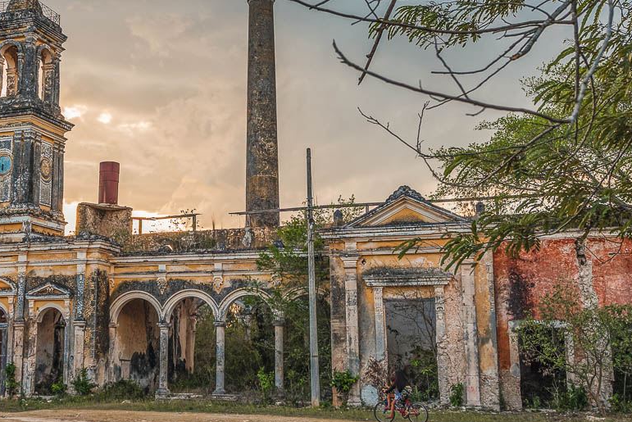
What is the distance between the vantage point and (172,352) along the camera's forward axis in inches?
1071

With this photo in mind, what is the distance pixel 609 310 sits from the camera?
69.0 ft

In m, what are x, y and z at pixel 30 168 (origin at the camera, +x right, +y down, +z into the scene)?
(-9.28, -1.31, 25.68)

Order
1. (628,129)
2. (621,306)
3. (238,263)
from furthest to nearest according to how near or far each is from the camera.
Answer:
(238,263)
(621,306)
(628,129)

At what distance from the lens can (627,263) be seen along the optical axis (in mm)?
21400

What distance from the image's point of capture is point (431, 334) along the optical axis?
2524 centimetres

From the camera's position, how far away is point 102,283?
81.9ft

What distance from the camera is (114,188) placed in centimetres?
3147

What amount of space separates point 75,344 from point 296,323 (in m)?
6.53

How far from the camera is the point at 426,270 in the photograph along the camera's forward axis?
2226 centimetres

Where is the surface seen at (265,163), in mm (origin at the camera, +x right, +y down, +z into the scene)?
(-1936, -1758, 30156)

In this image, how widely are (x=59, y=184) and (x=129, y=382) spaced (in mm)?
7022

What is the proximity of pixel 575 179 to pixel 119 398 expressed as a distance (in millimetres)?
20973

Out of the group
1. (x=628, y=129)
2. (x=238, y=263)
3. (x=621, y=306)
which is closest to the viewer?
(x=628, y=129)

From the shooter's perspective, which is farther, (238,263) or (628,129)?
(238,263)

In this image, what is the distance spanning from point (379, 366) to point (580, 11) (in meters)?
19.4

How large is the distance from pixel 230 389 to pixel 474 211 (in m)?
10.2

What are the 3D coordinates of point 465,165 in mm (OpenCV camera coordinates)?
(738, -255, 4467)

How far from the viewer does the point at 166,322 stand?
24987 millimetres

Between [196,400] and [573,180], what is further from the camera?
[196,400]

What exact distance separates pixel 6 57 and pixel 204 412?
1401cm

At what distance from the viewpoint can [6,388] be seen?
23923 mm

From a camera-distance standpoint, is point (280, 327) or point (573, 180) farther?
point (280, 327)
